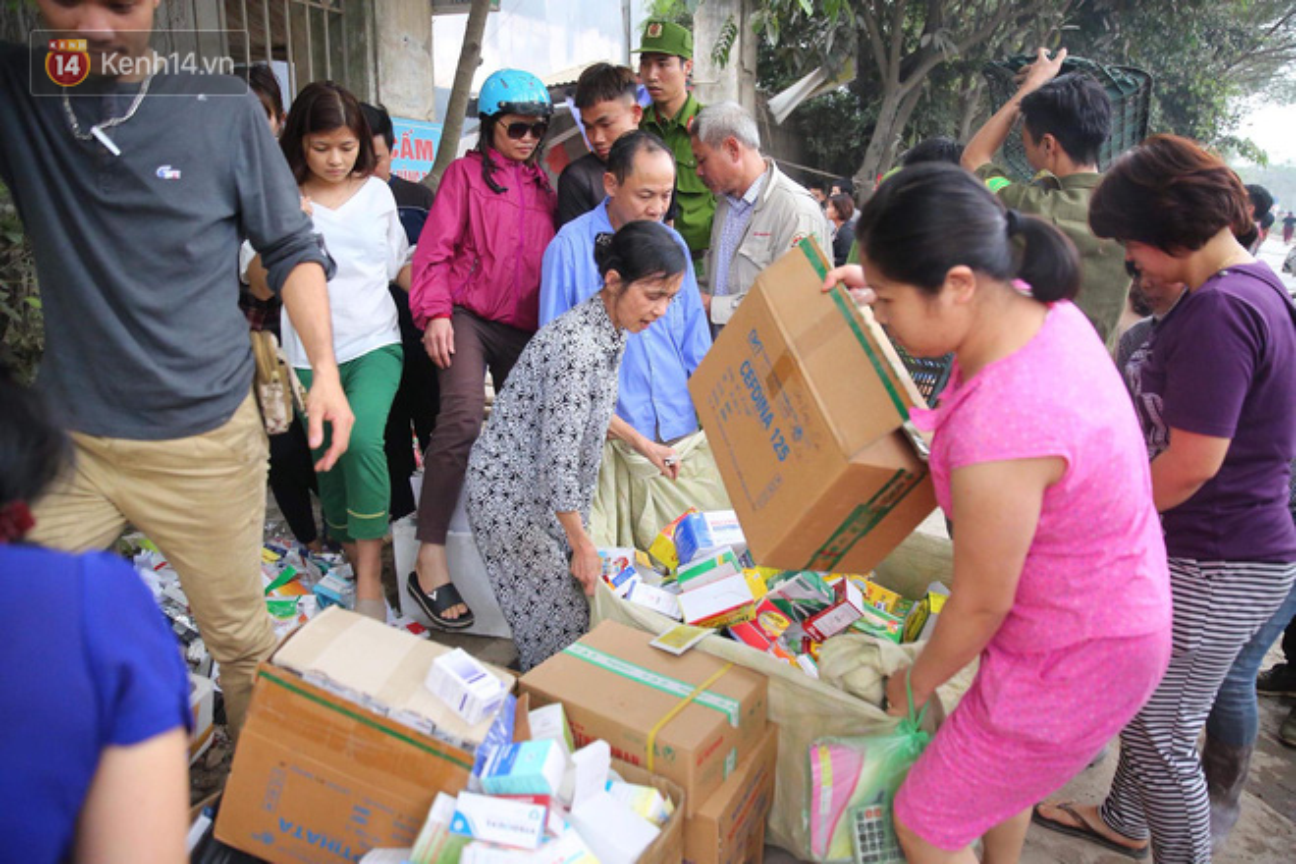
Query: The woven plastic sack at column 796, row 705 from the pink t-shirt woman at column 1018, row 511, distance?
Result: 2.5 feet
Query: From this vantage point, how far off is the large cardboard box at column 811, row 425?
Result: 5.7 feet
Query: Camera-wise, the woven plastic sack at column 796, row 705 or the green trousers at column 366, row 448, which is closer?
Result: the woven plastic sack
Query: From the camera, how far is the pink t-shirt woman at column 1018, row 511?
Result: 4.8 feet
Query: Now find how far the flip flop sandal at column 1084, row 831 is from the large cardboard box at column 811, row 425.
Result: 4.0 feet
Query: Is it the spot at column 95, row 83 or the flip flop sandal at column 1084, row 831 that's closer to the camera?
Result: the spot at column 95, row 83
